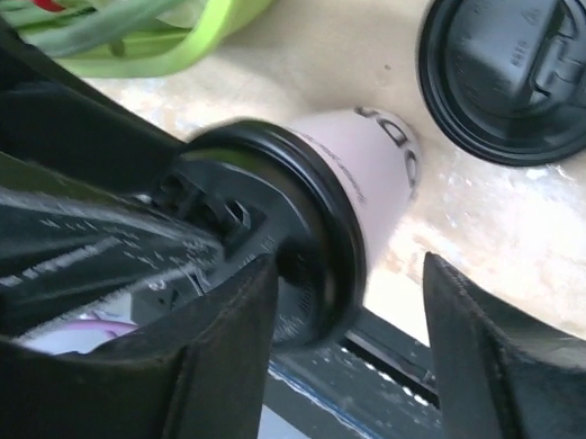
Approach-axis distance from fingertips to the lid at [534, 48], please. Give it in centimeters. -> The lid at [534, 48] lies ahead of the gripper tips, along the gripper axis, by 9 centimeters.
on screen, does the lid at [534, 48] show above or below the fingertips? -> The lid at [534, 48] appears above the fingertips in the frame.
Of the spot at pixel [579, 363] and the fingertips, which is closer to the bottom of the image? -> The spot at pixel [579, 363] is nearer the bottom of the image than the fingertips.
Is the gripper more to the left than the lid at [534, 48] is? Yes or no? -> yes
